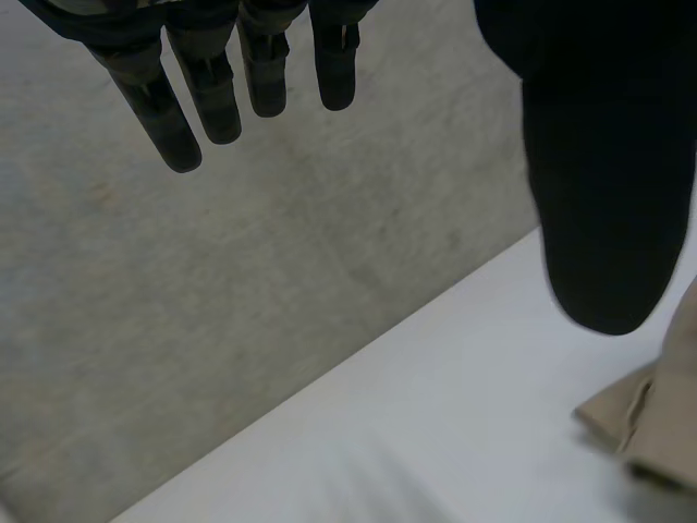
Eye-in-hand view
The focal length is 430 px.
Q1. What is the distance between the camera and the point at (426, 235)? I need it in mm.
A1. The camera is separated from the point at (426, 235) by 760 mm.

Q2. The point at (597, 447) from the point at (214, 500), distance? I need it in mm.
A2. The distance of the point at (597, 447) from the point at (214, 500) is about 433 mm.

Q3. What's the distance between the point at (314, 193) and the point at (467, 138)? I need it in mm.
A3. The distance separating the point at (314, 193) and the point at (467, 138) is roughly 309 mm.

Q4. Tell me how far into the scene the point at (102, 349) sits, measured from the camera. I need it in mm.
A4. From the lens, the point at (102, 349) is about 612 mm away.

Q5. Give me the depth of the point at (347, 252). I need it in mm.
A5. The estimated depth of the point at (347, 252) from the camera is 718 mm.

